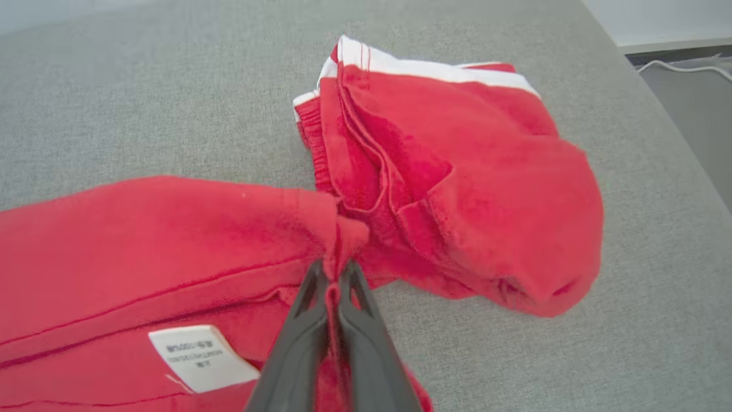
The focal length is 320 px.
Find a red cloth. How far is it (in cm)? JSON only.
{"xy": [446, 164], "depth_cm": 13.8}
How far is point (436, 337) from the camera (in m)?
0.17
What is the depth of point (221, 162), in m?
0.20
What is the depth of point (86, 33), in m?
0.27
